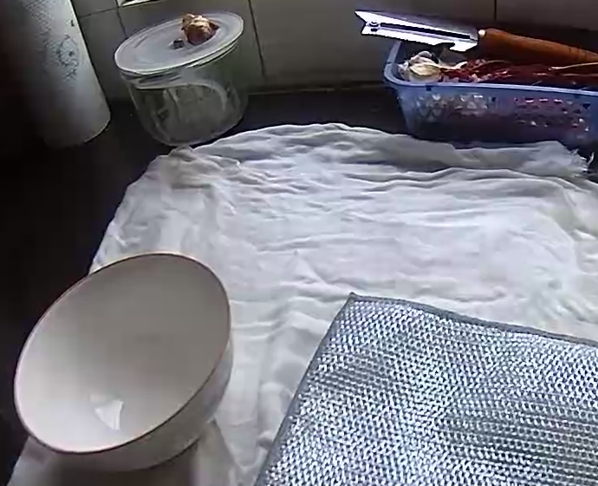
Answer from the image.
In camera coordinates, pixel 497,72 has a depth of 17.4 in.
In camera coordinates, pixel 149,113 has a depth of 20.0 in.
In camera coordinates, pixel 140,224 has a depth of 18.1 in.
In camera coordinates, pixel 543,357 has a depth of 11.8 in.
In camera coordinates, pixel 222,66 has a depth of 19.3 in.
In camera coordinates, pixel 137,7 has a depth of 22.0 in.
